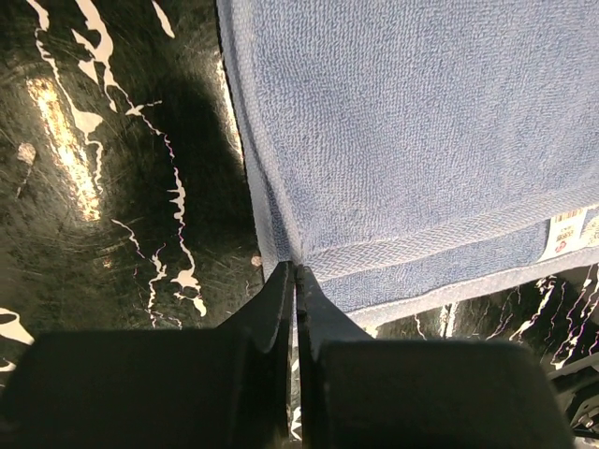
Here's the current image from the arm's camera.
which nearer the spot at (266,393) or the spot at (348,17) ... spot at (266,393)
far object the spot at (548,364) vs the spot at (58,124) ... spot at (548,364)
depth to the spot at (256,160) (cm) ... 13.7
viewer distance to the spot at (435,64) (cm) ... 14.2
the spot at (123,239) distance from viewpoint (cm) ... 13.7
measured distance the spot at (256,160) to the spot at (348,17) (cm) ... 5.9
